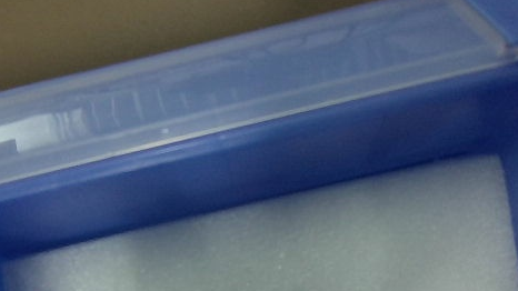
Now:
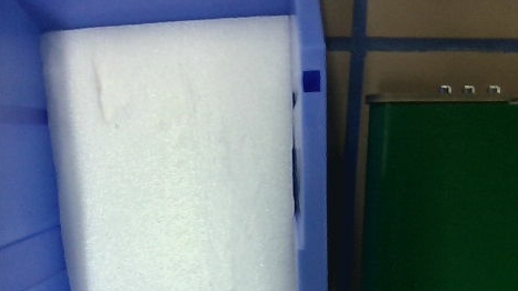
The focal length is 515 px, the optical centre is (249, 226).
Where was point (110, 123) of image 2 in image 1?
out of view
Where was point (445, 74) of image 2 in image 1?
out of view
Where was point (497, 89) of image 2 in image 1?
out of view
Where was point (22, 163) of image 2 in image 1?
out of view
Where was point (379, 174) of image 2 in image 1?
out of view
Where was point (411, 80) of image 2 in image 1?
out of view
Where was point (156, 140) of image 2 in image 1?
out of view
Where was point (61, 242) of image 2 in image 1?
out of view
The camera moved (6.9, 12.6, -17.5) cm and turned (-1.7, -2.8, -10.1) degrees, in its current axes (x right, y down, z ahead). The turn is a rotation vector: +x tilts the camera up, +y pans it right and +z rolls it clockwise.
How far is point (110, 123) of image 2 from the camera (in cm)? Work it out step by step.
Match in image 1: out of view, so can't triangulate
Estimated depth ~ 35.7 cm
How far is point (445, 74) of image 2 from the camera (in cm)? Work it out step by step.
Match in image 1: out of view, so can't triangulate
Estimated depth ~ 36.7 cm
